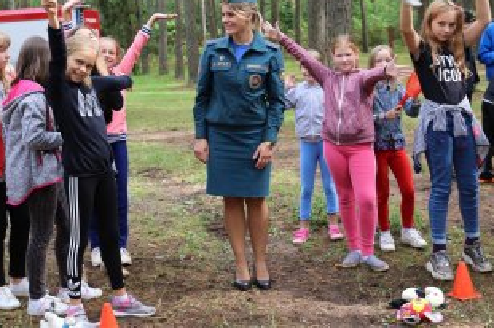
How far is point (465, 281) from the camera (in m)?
4.71
